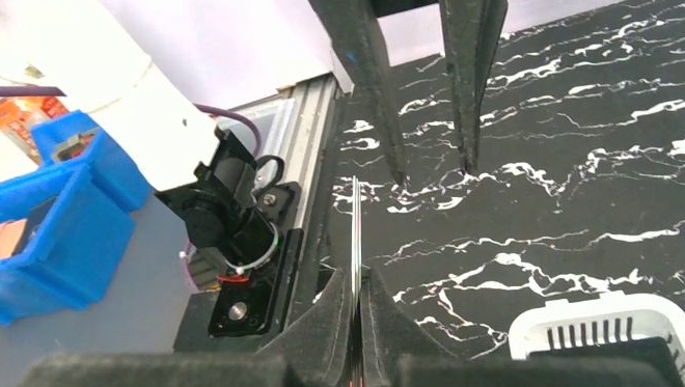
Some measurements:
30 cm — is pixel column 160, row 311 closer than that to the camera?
No.

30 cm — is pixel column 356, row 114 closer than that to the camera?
No.

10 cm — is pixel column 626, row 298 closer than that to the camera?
No.

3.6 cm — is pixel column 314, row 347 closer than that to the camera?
No.

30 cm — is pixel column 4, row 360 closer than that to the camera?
No.

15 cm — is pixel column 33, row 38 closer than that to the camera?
No.

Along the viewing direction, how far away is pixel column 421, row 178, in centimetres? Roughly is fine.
49 cm.

